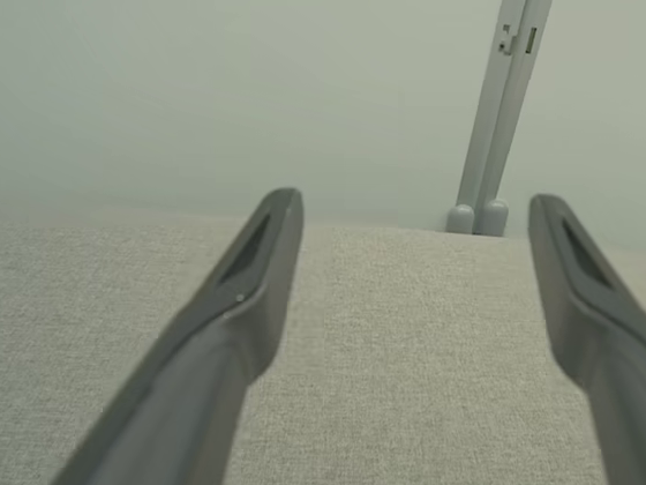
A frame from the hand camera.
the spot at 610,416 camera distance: 0.069 m.
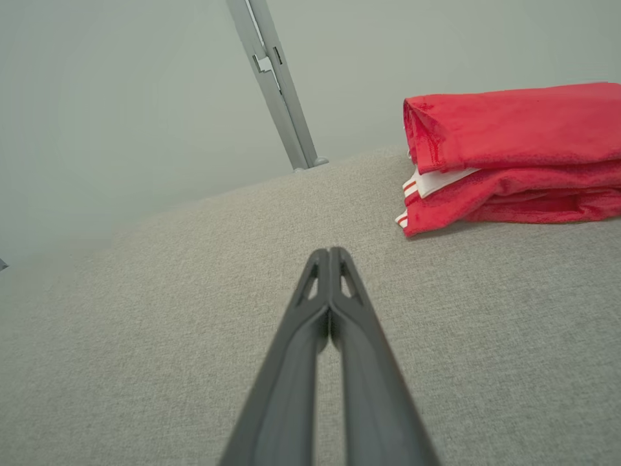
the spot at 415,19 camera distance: 0.608 m.
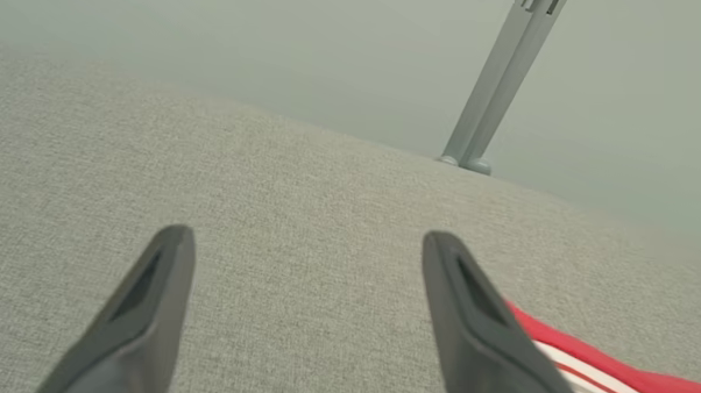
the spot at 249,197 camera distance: 0.346 m.
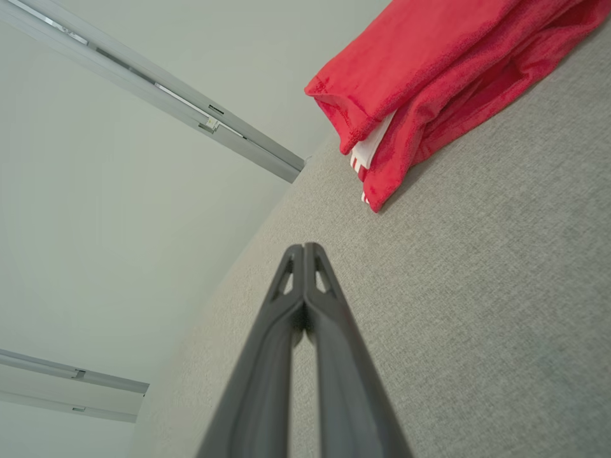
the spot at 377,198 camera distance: 0.234 m.
